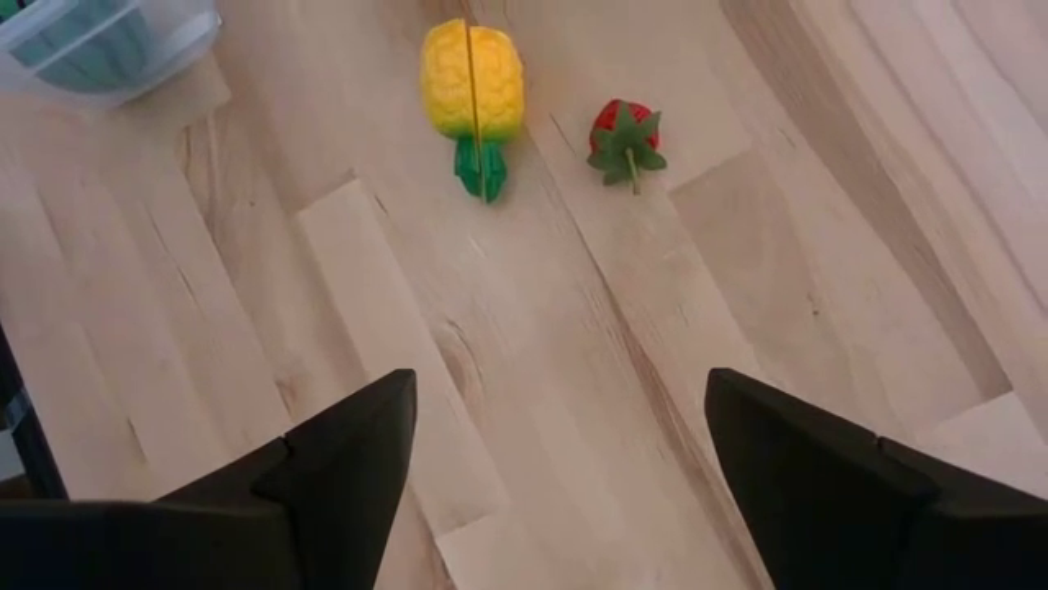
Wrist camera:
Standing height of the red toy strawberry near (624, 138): 3.4 centimeters
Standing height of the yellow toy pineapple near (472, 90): 4.7 centimeters
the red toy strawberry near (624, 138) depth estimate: 23.8 centimeters
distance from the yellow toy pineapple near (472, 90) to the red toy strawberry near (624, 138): 7.1 centimeters
